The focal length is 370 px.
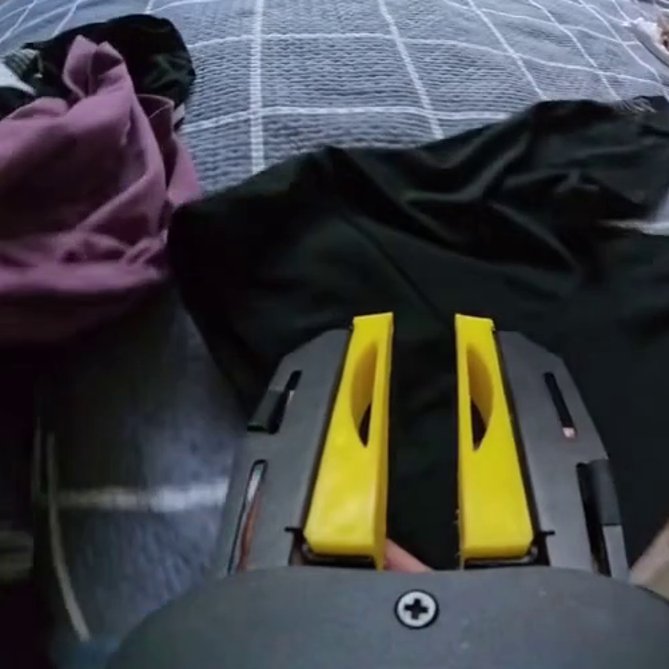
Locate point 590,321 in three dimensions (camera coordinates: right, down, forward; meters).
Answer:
(0.198, -0.009, 0.247)

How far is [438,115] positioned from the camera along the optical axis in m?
0.343

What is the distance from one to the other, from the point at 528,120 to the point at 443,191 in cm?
16.4

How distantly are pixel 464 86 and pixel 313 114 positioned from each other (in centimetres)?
19.4

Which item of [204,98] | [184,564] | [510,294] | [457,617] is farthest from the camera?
[204,98]

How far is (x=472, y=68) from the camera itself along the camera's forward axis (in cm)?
38.2

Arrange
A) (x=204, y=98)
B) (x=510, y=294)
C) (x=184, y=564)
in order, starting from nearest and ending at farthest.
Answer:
(x=184, y=564) → (x=510, y=294) → (x=204, y=98)

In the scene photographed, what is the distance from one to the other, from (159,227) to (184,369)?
9.2 cm

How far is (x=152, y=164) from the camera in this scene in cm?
23.1

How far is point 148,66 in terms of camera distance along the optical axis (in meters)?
0.290

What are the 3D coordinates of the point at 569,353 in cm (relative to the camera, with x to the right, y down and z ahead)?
(17.0, 1.5, 23.8)

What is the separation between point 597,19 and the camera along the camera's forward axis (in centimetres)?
50.1

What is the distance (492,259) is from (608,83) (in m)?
0.488

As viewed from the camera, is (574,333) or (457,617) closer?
(457,617)

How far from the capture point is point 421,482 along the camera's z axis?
0.674 feet

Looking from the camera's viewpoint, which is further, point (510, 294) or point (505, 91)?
point (505, 91)

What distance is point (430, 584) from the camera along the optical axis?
0.160ft

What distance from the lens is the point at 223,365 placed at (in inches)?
9.02

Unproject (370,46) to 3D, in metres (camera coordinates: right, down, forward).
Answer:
(0.026, -0.348, 0.377)

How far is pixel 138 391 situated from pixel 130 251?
0.086 m

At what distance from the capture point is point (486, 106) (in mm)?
356

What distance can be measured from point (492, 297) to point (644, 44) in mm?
865

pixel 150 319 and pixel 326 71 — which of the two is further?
pixel 326 71
